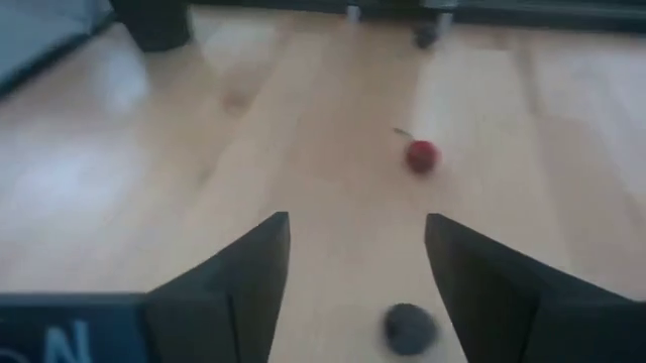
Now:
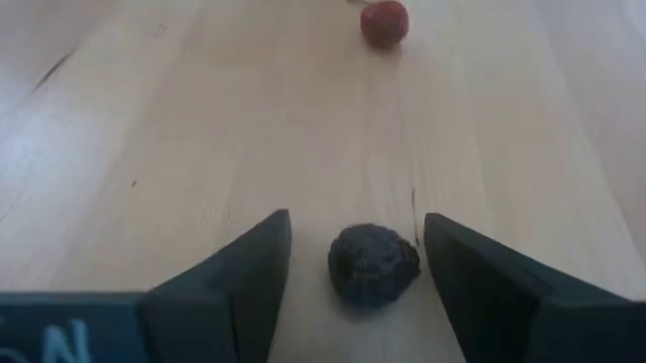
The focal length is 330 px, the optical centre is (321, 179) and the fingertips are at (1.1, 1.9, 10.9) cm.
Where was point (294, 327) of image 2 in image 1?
out of view
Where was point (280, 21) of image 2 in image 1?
[349, 150]
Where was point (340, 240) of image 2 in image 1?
[392, 314]
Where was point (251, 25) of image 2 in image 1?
[330, 152]
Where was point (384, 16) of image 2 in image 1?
[421, 153]
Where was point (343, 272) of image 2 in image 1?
[391, 332]
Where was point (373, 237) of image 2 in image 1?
[412, 315]
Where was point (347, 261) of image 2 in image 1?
[394, 325]
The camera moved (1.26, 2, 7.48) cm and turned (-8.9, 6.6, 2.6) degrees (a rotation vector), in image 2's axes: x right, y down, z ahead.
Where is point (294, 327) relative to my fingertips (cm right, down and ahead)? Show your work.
In image 1: out of view, so can't triangulate
Depth: about 9.1 cm
Right of the camera = (x - centre x) * depth / focal length = (294 - 321) * 9.1 / 330 = -0.7 cm
Down from the camera = (y - centre y) * depth / focal length = (327 - 179) * 9.1 / 330 = 4.1 cm
From the fingertips = (right, down, depth) - fingertips = (-0.7, 4.1, 9.1) - (1.1, 1.9, 10.9) = (-1.8, 2.2, -1.8) cm
Is that point where the fingertips would close? maybe
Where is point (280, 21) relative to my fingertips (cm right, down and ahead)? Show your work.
In image 1: (349, 150)
Lens distortion: small
Without the rotation = (349, 150) rotated by (8.9, -6.6, -2.6) degrees = (309, 97)
Parallax in y = 97 - 21 = 76 px
Pixels from centre = 97 - 179 = -82 px
Depth = (focal length * move down - pixels from centre * move ahead) / parallax = (330 * 2 - (-82) * 7.48) / 76 = (660 - (-613.36)) / 76 = 1273.36 / 76 = 16.8 cm
Right of the camera = (x - centre x) * depth / focal length = (280 - 321) * 16.8 / 330 = -2.1 cm
Down from the camera = (y - centre y) * depth / focal length = (21 - 179) * 16.8 / 330 = -8.0 cm
From the fingertips = (right, down, depth) - fingertips = (-2.1, -8.0, 16.8) - (1.1, 1.9, 10.9) = (-3.2, -9.9, 5.9) cm
Is that point where the fingertips would close? no
